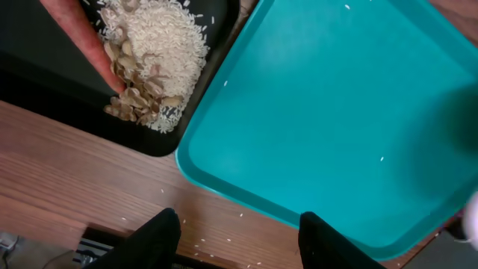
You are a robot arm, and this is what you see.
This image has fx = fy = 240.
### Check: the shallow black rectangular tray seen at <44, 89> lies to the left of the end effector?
Yep

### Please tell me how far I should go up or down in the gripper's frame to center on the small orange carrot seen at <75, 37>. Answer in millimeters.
56 mm up

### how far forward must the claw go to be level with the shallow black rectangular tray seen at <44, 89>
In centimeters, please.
About 18.2 cm

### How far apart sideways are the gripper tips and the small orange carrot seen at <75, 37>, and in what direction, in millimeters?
150 mm left

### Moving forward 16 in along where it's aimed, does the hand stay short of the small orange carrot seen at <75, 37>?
Nope

